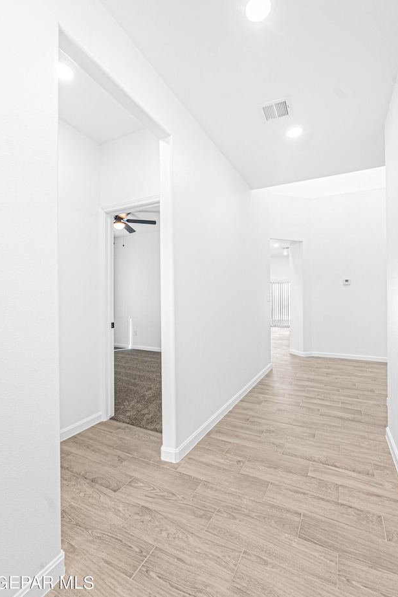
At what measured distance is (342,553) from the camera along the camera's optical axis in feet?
4.86

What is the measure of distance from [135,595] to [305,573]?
2.50 ft

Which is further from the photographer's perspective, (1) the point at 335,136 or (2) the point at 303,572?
(1) the point at 335,136

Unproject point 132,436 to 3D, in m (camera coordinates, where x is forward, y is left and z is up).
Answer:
(2.75, 0.60, -1.26)

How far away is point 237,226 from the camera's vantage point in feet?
12.0

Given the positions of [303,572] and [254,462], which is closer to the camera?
[303,572]

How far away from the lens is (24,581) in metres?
1.19

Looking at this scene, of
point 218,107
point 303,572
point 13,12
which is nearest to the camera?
point 13,12

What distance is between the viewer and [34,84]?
4.07ft

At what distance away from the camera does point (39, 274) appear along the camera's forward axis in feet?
4.15

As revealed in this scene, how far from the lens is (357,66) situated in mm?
2044

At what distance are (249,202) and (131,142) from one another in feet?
5.80

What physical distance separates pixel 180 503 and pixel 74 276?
2058 millimetres

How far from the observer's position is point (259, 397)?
148 inches

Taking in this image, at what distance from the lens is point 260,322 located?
4557 mm

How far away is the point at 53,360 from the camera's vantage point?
1.32 m

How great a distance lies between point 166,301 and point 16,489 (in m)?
1.44

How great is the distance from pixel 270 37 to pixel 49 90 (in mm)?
1370

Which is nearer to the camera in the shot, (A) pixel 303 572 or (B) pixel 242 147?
(A) pixel 303 572

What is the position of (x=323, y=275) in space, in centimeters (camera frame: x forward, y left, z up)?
(598, -247, 45)

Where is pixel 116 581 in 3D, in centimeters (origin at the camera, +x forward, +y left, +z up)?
(134, 37, -126)

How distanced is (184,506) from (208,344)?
135cm

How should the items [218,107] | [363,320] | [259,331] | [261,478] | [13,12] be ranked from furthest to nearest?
[363,320] → [259,331] → [218,107] → [261,478] → [13,12]
